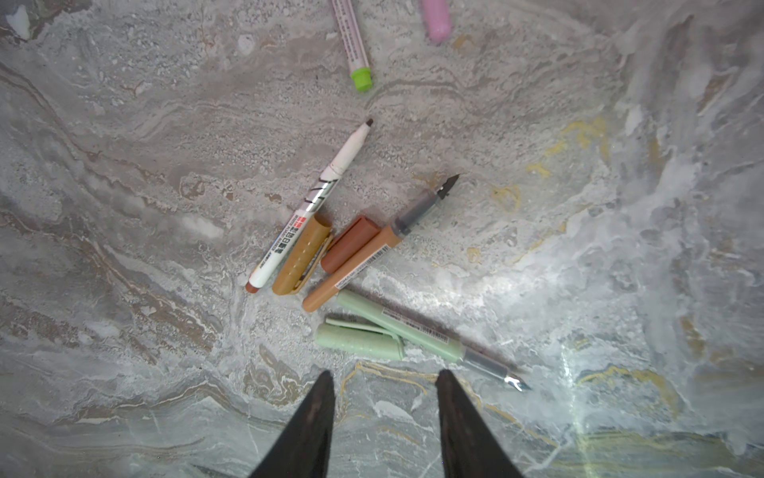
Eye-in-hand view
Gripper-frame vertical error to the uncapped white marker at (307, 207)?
Up: 2.9 cm
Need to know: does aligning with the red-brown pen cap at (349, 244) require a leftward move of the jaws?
Yes
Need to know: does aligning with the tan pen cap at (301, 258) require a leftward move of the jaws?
Yes
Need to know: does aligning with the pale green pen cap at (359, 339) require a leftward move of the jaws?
Yes
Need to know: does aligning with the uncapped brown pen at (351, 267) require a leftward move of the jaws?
Yes
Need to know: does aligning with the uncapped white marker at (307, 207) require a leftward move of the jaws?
Yes
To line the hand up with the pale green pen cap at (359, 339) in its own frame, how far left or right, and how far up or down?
Left: 1.4 cm, down: 4.5 cm
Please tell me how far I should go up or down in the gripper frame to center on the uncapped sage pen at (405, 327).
Down: 3.2 cm
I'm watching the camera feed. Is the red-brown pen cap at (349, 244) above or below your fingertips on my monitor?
Above
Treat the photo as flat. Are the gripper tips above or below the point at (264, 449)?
Above
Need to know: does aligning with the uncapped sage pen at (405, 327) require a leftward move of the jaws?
No
